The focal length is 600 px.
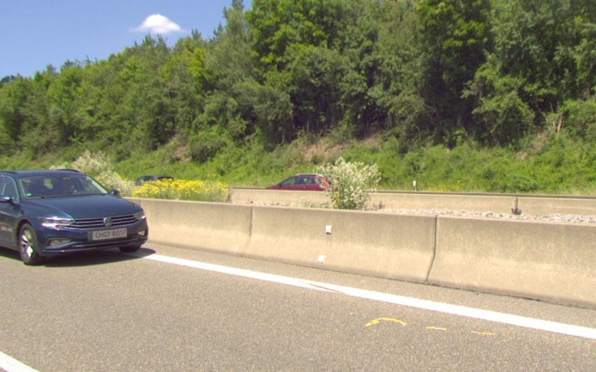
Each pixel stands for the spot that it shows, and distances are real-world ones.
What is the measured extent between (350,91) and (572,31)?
16.4 meters

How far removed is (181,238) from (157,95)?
5509 cm

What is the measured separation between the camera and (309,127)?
50.9 meters

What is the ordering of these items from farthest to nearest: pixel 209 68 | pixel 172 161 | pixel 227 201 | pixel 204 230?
pixel 172 161 > pixel 209 68 > pixel 227 201 > pixel 204 230

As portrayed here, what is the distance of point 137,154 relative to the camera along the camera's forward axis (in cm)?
6896

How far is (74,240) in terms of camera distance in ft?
32.3

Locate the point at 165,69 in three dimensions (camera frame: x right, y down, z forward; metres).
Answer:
(-14.95, -12.94, 68.63)

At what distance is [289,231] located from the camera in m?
9.09

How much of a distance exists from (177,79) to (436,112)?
114 ft

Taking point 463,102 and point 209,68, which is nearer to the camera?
point 463,102

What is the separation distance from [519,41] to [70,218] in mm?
33478

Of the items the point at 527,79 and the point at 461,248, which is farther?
the point at 527,79

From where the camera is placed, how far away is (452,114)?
145 feet

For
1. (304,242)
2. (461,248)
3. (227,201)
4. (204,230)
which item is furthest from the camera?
(227,201)

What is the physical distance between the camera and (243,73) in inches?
2226

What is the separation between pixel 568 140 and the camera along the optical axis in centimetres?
3498

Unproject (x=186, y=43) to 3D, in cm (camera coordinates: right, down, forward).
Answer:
(-1435, -1789, 7756)

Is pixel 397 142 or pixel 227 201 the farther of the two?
pixel 397 142

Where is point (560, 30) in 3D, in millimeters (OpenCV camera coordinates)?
(17273, -9930, 37620)

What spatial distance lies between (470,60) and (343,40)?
13.2 m

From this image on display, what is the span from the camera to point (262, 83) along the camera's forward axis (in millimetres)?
55726

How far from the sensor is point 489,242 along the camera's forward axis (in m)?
6.73

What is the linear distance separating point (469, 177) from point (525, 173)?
4.16 meters
